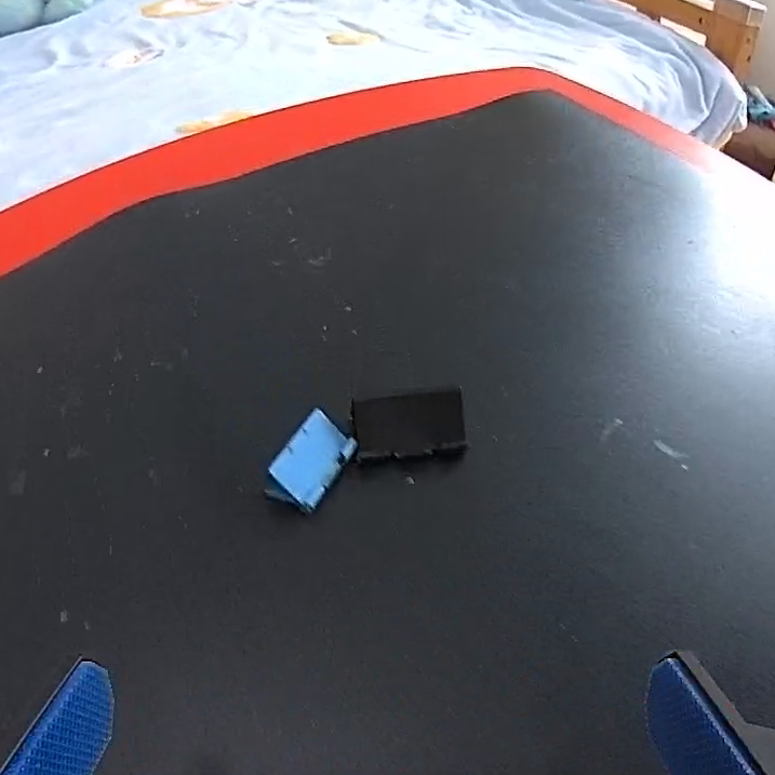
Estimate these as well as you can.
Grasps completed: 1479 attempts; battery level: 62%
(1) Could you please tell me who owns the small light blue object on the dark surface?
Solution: I'm sorry, but the photo doesn't show who owns it.
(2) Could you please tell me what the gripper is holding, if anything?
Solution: The gripper isn't holding anything; its jaws are open and empty.
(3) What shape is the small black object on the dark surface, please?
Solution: Roughly rectangular
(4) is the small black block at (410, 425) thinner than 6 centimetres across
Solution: Yes
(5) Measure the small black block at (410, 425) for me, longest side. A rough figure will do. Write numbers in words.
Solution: Four centimetres
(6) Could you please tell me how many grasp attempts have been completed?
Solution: 1479 attempts
